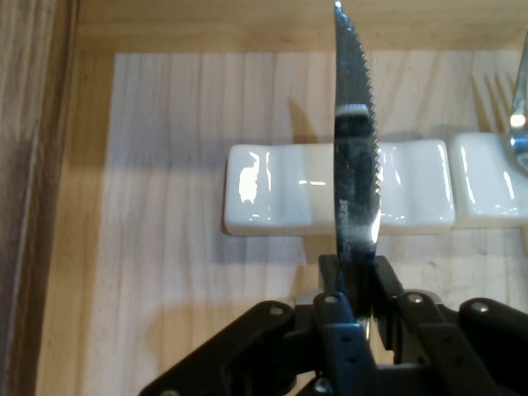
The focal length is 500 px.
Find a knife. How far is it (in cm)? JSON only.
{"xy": [356, 168], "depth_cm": 17.1}
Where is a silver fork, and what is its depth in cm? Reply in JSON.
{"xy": [516, 117], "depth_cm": 22.6}
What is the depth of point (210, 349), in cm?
11.5
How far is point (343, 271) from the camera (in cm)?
17.3
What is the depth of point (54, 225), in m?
0.160
